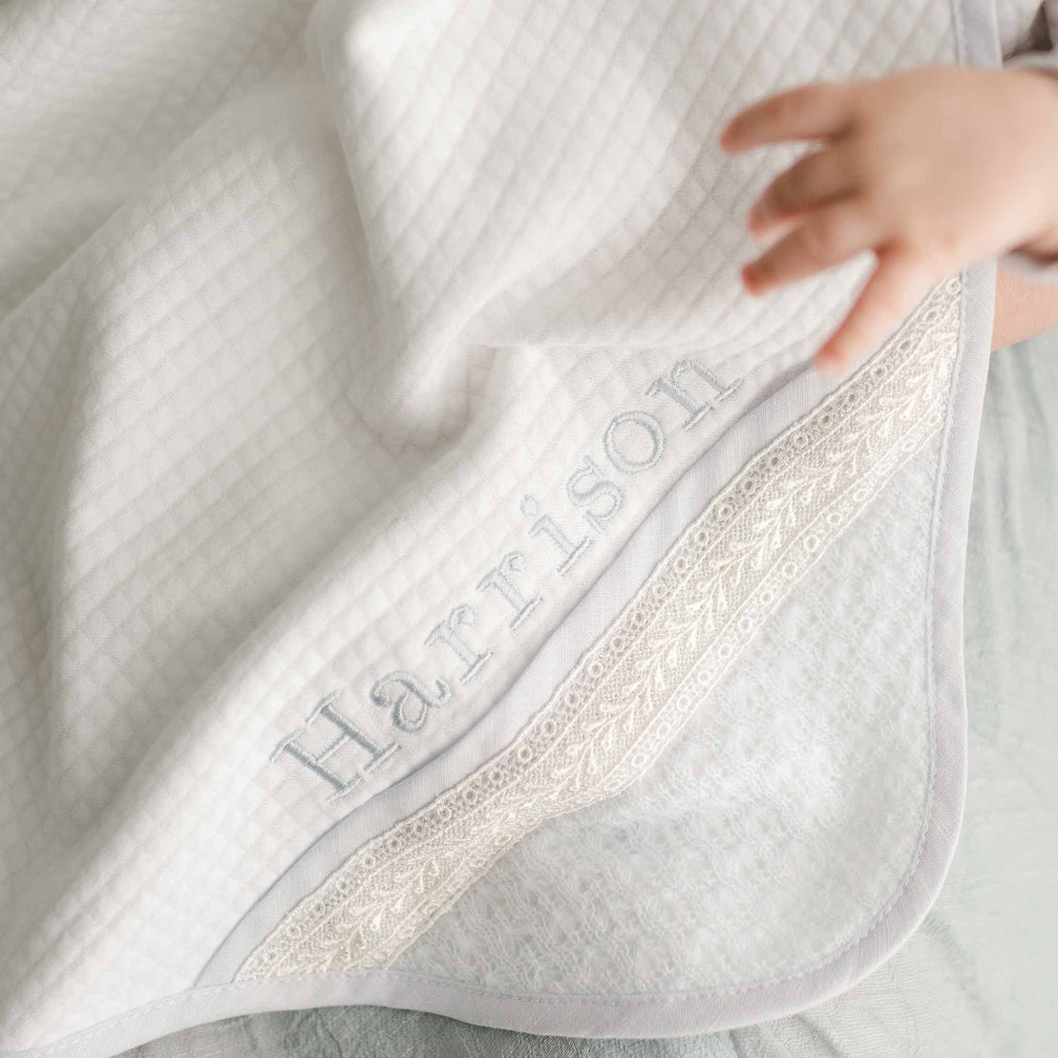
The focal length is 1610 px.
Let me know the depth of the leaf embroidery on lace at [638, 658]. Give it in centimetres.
37.6 centimetres
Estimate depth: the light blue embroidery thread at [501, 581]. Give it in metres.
0.360 metres
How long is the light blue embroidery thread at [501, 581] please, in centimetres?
12.6 centimetres
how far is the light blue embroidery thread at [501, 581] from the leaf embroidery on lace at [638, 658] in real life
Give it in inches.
1.6 inches
